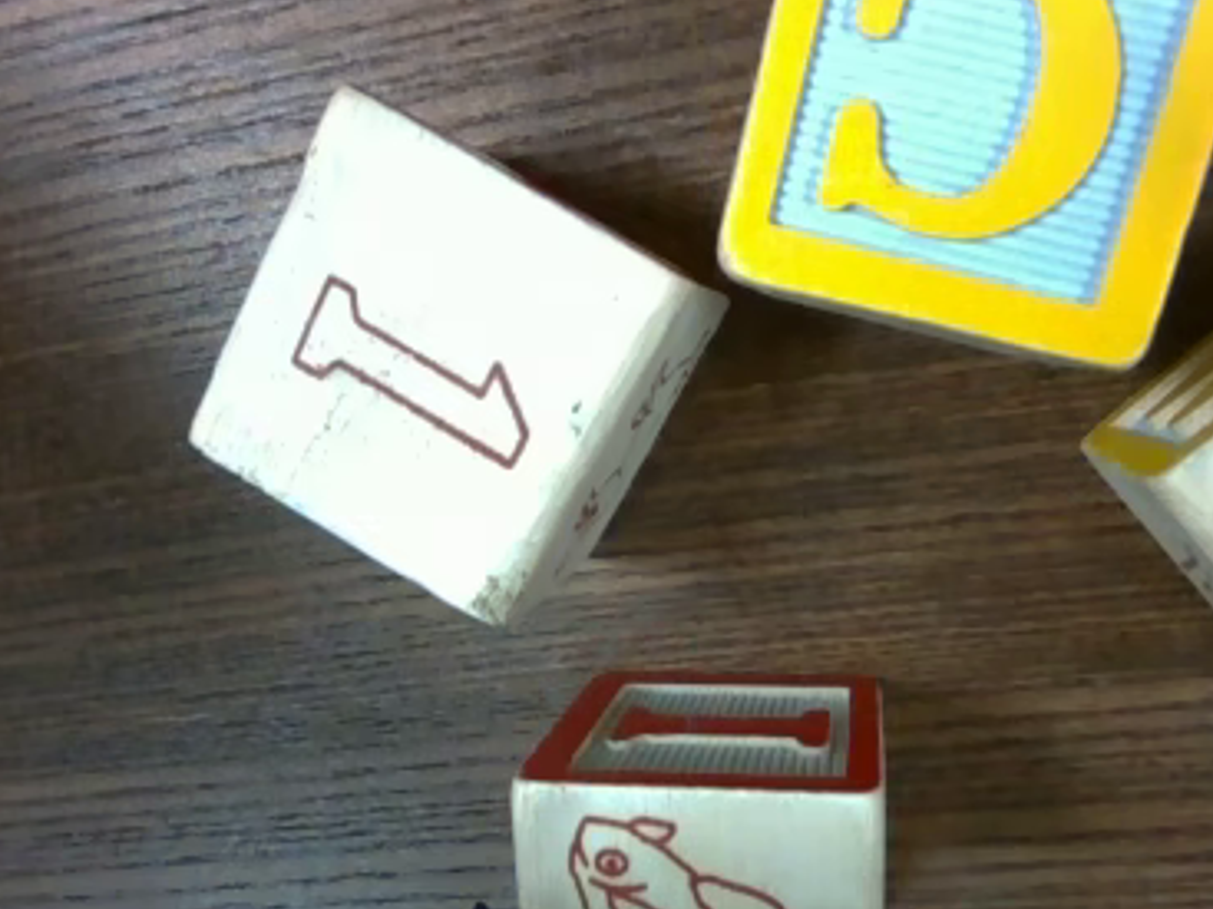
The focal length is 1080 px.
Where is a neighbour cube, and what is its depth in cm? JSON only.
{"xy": [702, 794], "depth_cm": 8.2}
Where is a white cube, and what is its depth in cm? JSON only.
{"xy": [467, 345], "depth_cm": 7.7}
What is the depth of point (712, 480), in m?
0.11
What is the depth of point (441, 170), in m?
0.07
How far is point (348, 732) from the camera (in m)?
0.12
